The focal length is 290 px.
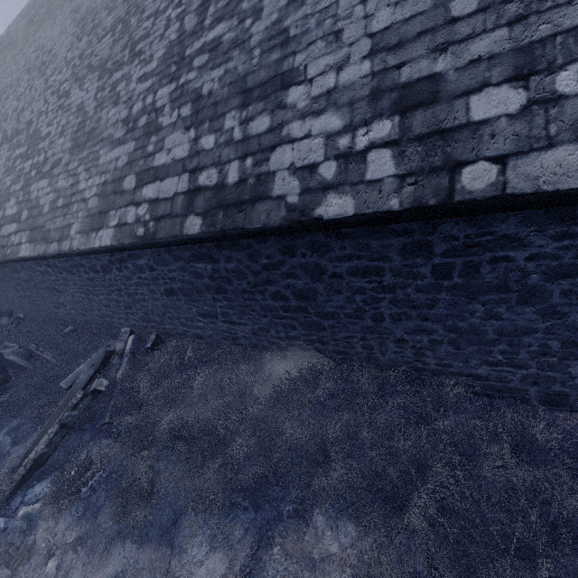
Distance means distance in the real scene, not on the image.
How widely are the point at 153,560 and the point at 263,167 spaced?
4.94 metres

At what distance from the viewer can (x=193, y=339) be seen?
6.28 meters

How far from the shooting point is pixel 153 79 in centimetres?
506

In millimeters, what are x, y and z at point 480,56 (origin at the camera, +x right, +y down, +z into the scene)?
(1578, -1913, 2377)

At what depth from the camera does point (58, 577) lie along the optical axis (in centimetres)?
369

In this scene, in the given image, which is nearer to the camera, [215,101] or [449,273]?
[449,273]

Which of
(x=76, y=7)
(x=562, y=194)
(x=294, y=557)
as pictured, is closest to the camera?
(x=562, y=194)

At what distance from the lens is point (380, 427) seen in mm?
3693

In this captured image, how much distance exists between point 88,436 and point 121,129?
19.0 ft

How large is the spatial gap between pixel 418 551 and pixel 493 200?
330 centimetres

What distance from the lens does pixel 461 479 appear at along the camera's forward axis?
3.02m

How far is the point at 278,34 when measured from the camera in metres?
3.57

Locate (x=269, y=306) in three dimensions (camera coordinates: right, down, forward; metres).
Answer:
(-0.30, 0.27, 4.46)

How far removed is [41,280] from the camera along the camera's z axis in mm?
7812

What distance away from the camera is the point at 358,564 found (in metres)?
2.81

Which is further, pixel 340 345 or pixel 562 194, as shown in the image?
pixel 340 345

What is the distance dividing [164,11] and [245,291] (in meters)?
5.49

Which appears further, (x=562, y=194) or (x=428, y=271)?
(x=428, y=271)

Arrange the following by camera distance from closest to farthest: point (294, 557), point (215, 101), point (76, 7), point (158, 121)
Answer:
point (294, 557) < point (215, 101) < point (158, 121) < point (76, 7)

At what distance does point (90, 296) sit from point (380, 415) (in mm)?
7111

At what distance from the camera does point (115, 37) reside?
6383mm

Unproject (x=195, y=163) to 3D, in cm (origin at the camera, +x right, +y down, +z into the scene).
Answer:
(-131, -177, 405)

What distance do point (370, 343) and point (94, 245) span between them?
4.96m
